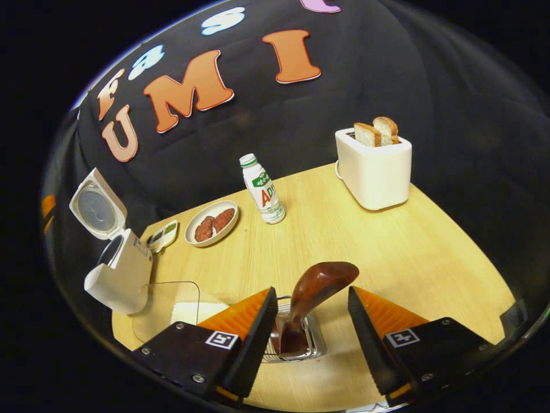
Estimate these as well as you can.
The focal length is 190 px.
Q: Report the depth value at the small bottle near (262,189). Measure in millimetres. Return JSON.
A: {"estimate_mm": 420}
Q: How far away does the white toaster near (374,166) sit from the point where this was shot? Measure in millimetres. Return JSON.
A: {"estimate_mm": 295}
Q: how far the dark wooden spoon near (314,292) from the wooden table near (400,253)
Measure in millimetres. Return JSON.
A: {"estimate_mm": 240}
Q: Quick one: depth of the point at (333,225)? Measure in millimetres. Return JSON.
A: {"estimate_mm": 391}
